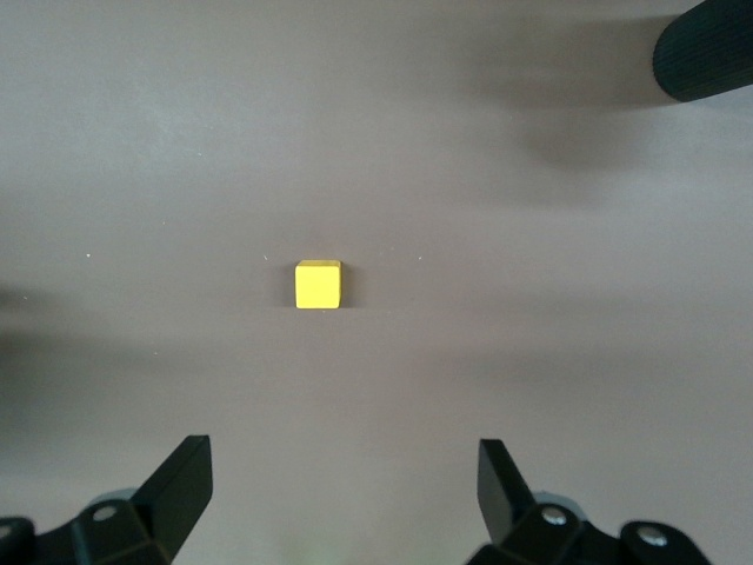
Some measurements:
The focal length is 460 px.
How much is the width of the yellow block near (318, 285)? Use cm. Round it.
5 centimeters
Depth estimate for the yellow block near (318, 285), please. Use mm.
519 millimeters
